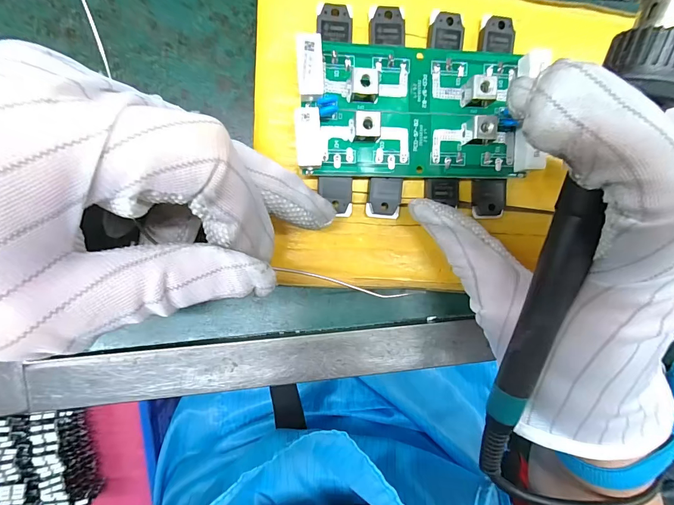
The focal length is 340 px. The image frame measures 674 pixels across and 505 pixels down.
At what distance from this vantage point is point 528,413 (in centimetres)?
15.6

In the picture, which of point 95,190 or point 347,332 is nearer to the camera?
point 95,190

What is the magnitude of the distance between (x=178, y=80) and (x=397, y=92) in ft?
0.325

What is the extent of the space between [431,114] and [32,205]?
0.141 meters

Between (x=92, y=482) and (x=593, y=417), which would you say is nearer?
(x=593, y=417)

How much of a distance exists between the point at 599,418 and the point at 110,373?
22.0 centimetres

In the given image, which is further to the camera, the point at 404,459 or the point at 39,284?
the point at 404,459

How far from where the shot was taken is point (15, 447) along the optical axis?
0.773m

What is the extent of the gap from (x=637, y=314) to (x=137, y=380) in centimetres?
20.3

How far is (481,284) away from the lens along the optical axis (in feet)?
0.468

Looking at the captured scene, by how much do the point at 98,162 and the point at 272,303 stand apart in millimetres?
107

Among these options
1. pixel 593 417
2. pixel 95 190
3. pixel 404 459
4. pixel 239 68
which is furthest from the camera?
pixel 404 459

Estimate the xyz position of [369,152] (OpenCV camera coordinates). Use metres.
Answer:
(0.014, -0.043, 0.152)

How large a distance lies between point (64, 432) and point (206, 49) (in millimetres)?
991

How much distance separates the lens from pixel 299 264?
16.1 centimetres

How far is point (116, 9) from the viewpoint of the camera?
159 millimetres

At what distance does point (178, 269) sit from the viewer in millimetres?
103

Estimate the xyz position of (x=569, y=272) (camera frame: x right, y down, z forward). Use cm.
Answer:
(7.8, 0.7, 11.2)

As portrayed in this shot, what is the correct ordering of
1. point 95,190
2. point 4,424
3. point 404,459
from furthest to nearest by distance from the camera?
1. point 4,424
2. point 404,459
3. point 95,190

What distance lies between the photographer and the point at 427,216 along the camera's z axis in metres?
0.145

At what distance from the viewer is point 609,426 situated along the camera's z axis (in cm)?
14.0

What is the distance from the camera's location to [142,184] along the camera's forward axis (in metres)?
0.086

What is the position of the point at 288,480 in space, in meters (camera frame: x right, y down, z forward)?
(-0.036, 0.172, 0.250)
